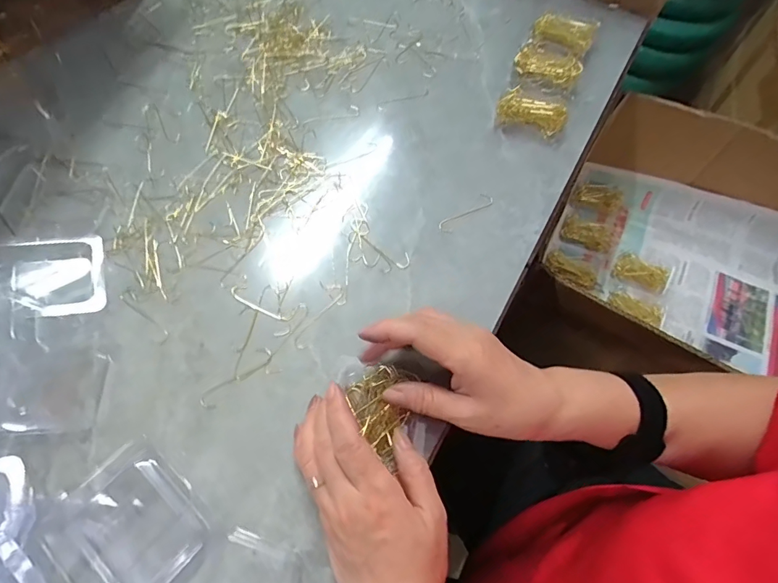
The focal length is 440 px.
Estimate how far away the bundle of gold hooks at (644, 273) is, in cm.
64.3
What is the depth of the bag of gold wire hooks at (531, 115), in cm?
45.7
